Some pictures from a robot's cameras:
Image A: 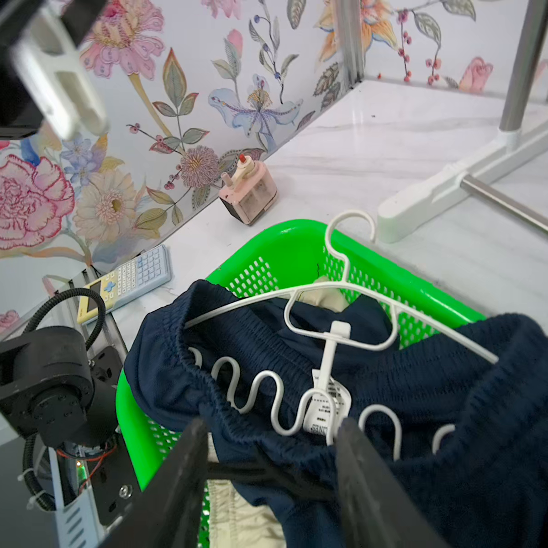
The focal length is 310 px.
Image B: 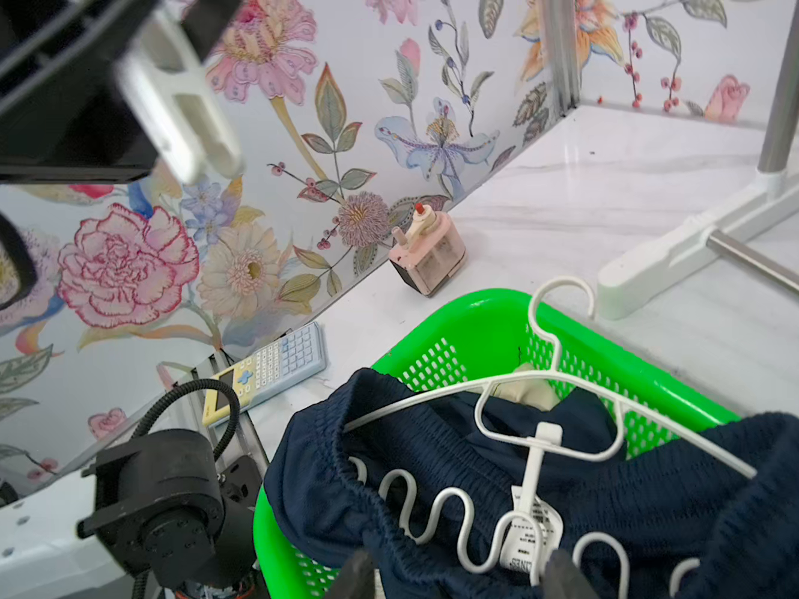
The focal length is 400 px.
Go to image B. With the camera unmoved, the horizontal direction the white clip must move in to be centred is right.
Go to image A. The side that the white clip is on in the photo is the left.
